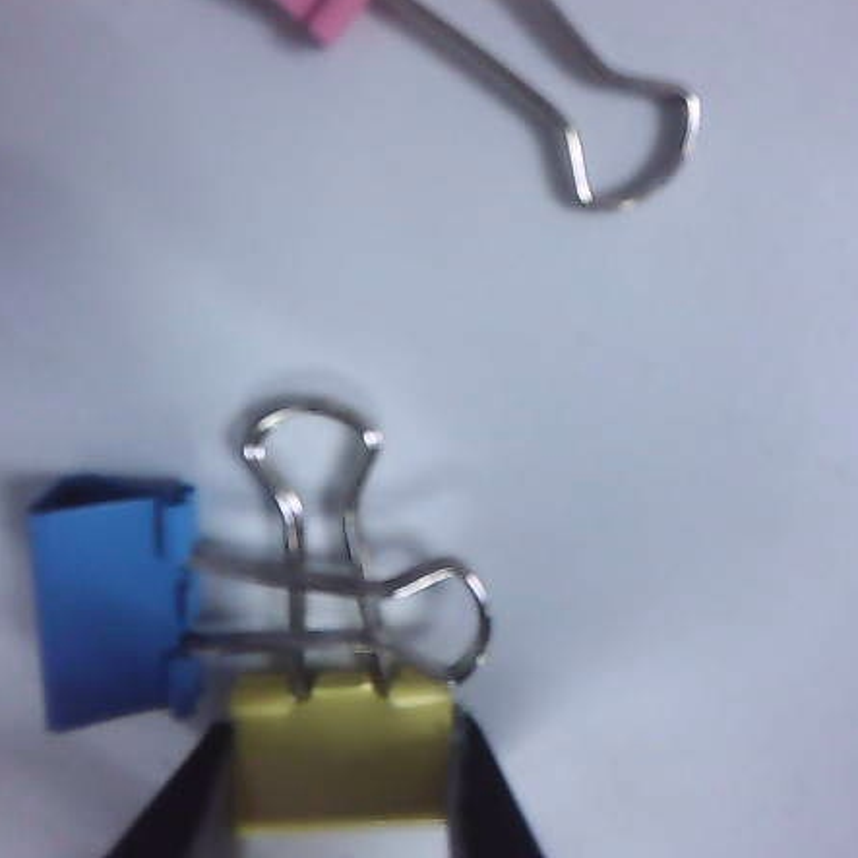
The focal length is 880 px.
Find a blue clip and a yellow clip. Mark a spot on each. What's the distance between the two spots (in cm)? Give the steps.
Blue clip: at (113, 539), depth ≈ 9.1 cm
Yellow clip: at (349, 756), depth ≈ 9.6 cm
Offset in the image plane ≈ 3.4 cm
Depth offset = 9.6 - 9.1 = 0.5 cm
Distance = sqrt(offset in the image plane^2 + depth offset^2) = sqrt(3.4^2 + 0.5^2) = 3.4 cm
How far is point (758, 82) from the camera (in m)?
0.084
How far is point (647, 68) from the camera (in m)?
0.084
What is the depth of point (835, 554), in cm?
9.7
